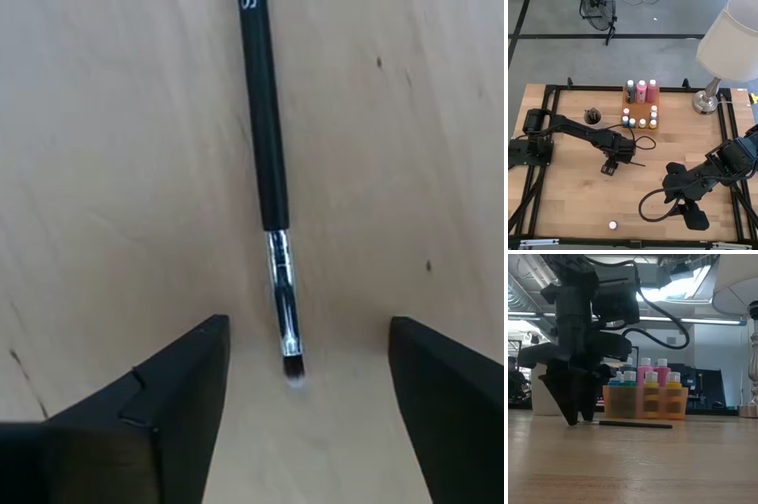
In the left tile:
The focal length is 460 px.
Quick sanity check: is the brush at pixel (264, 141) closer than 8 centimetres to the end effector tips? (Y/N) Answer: Y.
